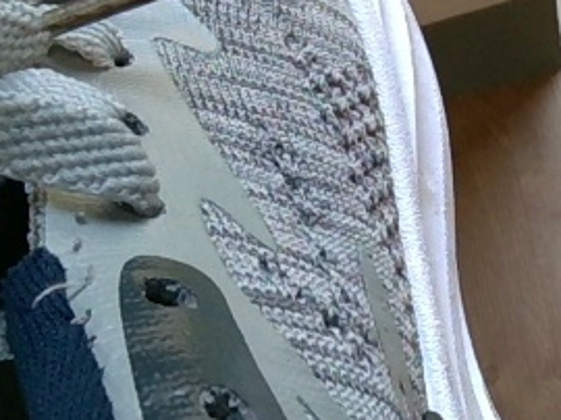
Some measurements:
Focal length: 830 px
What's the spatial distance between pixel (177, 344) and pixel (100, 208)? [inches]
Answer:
About 0.6 inches
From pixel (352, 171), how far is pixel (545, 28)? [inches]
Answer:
About 24.5 inches
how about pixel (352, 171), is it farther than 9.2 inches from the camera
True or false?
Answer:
False
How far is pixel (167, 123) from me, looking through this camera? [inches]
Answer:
About 3.5 inches
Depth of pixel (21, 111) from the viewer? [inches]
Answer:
About 3.1 inches
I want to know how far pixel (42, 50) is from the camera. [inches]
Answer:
About 3.5 inches
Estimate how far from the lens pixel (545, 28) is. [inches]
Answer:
About 26.5 inches
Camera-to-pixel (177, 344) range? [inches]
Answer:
About 2.6 inches
